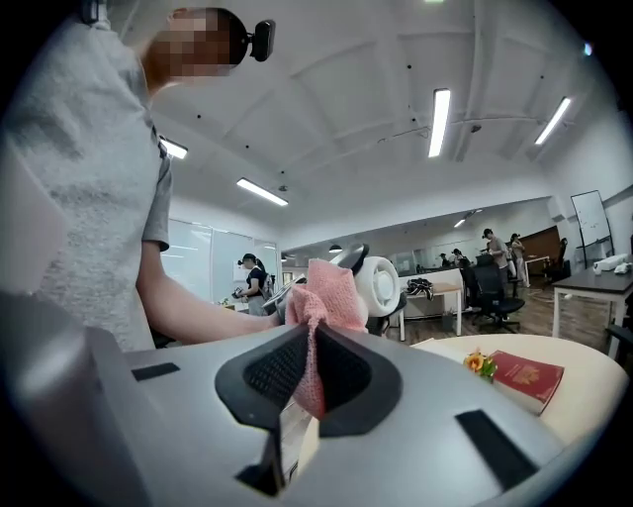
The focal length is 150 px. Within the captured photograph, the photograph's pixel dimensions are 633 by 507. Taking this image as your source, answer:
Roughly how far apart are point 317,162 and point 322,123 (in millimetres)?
998

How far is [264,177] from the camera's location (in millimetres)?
3355

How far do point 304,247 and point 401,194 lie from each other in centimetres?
300.0

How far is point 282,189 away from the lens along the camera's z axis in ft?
8.842

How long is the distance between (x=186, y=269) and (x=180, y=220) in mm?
1015

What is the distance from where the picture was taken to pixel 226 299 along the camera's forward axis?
7.345ft

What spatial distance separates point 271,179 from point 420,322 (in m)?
4.686

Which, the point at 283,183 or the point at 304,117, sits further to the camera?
the point at 283,183

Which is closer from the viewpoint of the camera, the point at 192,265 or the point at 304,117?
the point at 304,117

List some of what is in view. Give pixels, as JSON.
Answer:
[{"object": "pink cloth", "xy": [326, 292]}]

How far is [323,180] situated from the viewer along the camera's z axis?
3.785 meters

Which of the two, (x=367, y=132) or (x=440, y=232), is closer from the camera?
(x=367, y=132)

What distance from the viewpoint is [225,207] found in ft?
11.000

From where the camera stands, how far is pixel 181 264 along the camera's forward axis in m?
2.304

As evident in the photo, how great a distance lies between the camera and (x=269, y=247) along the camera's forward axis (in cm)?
431.3

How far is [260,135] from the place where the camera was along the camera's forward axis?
2.316m

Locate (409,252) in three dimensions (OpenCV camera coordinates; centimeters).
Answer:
(401.8, 1.3, 573.1)

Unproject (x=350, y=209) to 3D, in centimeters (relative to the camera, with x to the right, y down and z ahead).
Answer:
(91.0, -109.5, 372.8)
